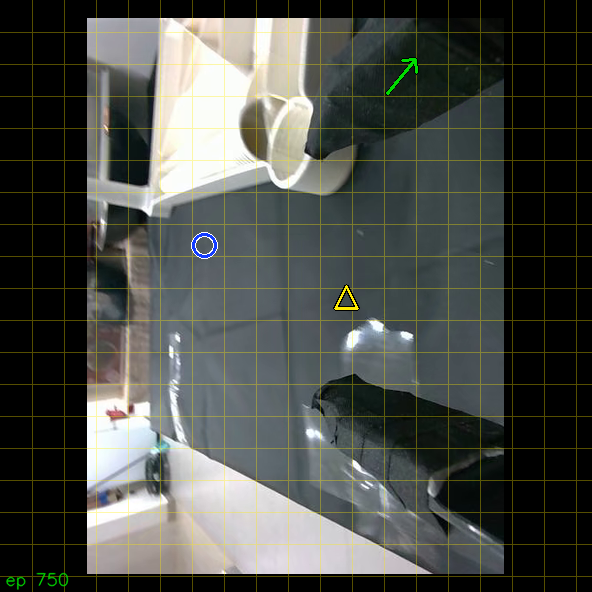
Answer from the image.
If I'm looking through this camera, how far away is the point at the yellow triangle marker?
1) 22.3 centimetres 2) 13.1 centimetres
1)
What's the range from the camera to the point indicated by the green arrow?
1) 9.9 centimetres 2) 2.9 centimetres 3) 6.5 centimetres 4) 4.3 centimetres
3)
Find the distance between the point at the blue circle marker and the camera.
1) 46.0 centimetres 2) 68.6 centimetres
1)
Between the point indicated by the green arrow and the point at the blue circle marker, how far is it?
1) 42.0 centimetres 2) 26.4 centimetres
1)
